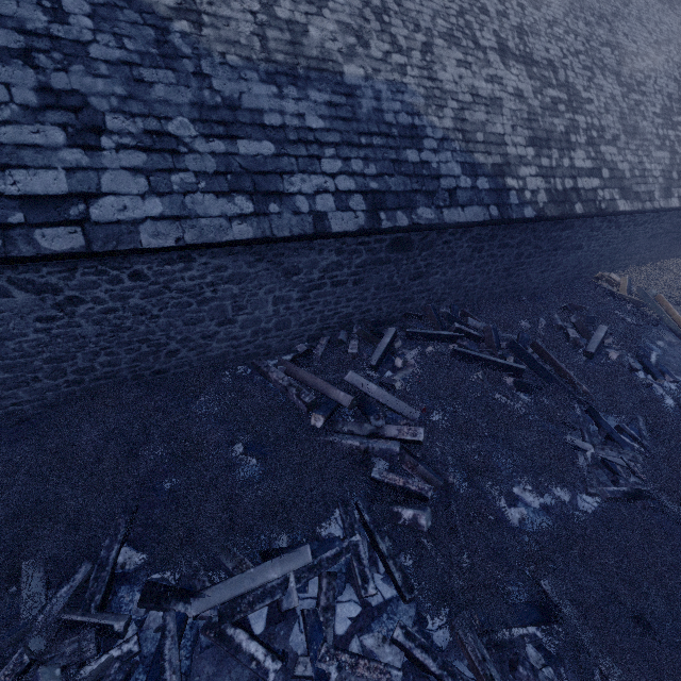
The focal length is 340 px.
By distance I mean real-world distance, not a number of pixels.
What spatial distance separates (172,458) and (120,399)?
4.21ft

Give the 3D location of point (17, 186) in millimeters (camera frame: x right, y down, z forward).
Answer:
(-3533, -1682, 3725)

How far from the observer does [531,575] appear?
4488mm

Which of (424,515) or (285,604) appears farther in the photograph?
(424,515)

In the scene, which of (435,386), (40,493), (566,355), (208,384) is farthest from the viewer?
(566,355)

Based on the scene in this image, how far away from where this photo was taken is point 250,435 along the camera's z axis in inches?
217

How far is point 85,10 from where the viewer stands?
4.16 meters

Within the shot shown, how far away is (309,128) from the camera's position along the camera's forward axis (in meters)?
5.39

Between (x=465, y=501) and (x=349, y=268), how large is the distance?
14.2ft

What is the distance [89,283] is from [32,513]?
9.50 ft

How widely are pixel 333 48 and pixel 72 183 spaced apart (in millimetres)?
4649

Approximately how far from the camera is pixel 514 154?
7641 millimetres

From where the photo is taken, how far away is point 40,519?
13.5 ft

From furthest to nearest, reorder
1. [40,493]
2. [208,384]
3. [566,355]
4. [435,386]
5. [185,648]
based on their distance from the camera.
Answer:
1. [566,355]
2. [435,386]
3. [208,384]
4. [40,493]
5. [185,648]

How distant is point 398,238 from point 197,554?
5.81 m

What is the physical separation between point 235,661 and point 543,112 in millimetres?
11820

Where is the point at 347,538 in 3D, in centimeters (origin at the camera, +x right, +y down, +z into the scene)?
(9, 268, 460)

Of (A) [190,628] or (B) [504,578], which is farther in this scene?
(B) [504,578]

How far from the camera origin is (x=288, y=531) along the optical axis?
14.9 ft

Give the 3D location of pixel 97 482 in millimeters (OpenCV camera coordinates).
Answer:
(-3171, 1853, 4441)

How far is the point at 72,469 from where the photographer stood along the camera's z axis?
4.40 meters

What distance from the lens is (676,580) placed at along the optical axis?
4613mm

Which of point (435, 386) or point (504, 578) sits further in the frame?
point (435, 386)
